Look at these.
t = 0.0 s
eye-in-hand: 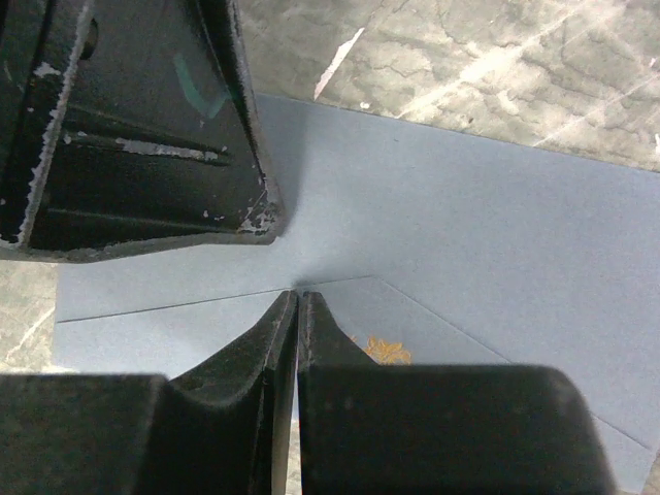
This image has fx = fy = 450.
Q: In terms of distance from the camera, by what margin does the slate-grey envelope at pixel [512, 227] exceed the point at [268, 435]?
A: 70 millimetres
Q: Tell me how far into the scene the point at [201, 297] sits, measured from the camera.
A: 156 millimetres
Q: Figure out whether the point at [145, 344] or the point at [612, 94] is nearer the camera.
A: the point at [612, 94]
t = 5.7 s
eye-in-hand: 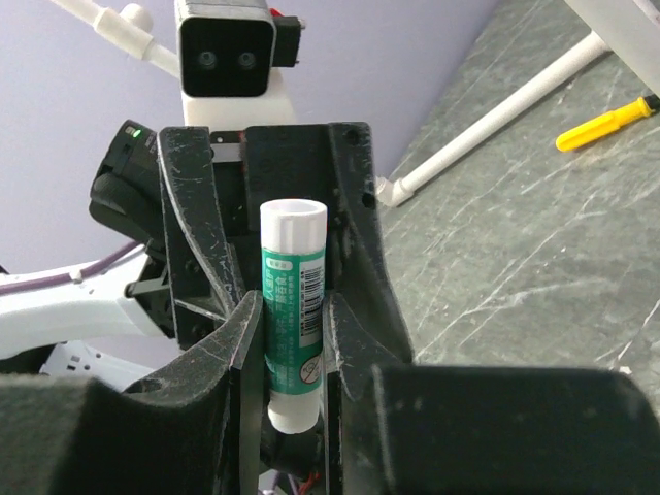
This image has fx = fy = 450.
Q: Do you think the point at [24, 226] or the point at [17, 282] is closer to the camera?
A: the point at [17, 282]
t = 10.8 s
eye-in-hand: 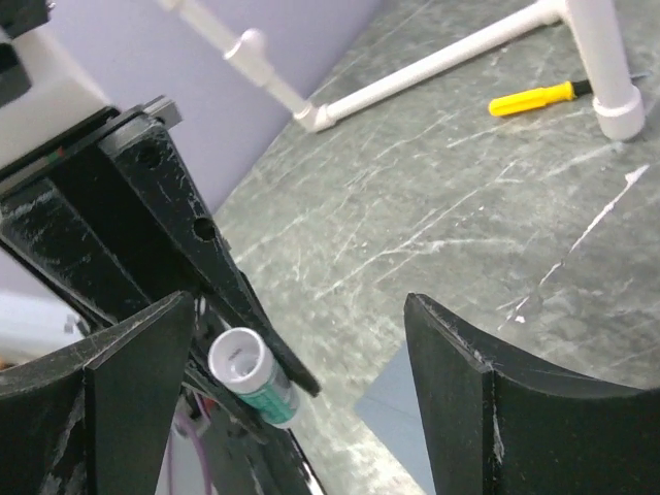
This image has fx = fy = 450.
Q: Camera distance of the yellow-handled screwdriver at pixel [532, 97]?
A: 479 millimetres
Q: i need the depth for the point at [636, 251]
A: 380 millimetres
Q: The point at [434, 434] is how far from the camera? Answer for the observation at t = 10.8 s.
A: 113 millimetres
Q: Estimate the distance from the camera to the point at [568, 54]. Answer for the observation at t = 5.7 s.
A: 510 millimetres
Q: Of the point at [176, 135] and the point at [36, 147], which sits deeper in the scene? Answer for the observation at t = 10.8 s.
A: the point at [176, 135]
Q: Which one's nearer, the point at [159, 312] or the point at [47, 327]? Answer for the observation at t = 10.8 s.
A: the point at [159, 312]
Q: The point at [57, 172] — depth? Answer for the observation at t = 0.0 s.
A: 81 millimetres
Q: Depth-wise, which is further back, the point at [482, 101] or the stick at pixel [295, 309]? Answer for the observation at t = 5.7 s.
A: the point at [482, 101]
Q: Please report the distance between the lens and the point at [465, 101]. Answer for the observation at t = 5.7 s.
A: 702 millimetres
